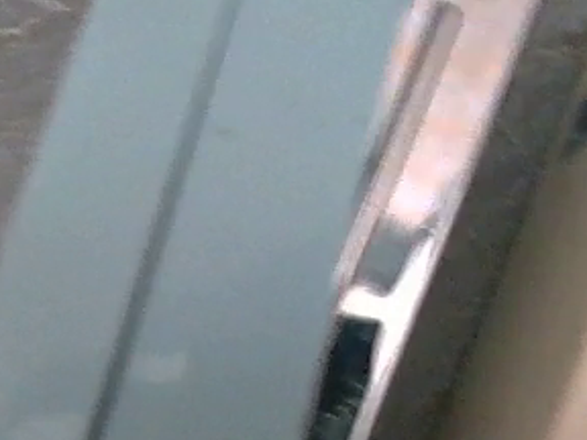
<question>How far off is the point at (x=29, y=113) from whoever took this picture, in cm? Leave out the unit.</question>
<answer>10.2</answer>
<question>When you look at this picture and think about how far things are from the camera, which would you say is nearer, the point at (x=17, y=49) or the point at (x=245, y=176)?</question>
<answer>point at (x=245, y=176)</answer>
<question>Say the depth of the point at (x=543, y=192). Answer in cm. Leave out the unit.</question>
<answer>10.2</answer>
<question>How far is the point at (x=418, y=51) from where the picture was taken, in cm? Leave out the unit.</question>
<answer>10.2</answer>
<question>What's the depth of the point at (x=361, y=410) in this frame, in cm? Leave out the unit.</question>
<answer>9.1</answer>
